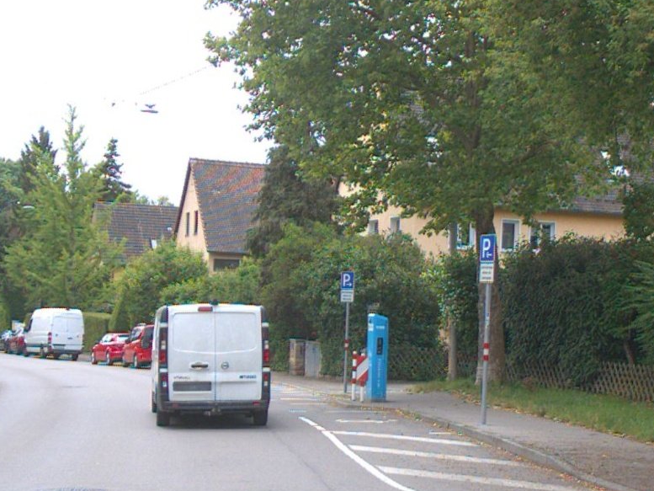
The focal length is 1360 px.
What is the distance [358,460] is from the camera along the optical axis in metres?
16.8

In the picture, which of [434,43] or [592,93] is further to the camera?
[434,43]

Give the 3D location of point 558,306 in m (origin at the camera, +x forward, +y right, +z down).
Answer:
(31.10, 5.30, 1.32)

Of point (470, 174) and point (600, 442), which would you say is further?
point (470, 174)

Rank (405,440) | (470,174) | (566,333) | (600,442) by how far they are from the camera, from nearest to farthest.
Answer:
(600,442)
(405,440)
(470,174)
(566,333)

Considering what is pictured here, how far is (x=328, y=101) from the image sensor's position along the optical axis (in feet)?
95.2

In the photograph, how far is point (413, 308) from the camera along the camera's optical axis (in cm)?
4264

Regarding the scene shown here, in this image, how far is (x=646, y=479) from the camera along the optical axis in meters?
14.7

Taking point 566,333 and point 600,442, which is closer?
point 600,442

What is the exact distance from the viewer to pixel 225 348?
21329mm

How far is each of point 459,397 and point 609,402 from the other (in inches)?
187

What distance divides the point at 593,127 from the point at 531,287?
50.5 feet

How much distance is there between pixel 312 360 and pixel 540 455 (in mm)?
29323

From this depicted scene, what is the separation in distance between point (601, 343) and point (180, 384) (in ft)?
40.6

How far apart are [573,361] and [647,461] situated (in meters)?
14.8

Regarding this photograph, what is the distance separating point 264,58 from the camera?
33795mm

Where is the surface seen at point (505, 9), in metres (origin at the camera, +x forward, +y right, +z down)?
(17.27, 2.24, -2.81)

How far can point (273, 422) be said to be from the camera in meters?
23.2

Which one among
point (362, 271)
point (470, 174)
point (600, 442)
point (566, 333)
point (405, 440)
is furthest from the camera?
point (362, 271)

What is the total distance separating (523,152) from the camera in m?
30.4

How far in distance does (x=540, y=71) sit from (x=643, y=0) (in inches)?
113

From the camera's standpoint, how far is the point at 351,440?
65.4 ft

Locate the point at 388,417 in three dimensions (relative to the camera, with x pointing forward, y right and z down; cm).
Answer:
(2534, 115, 307)
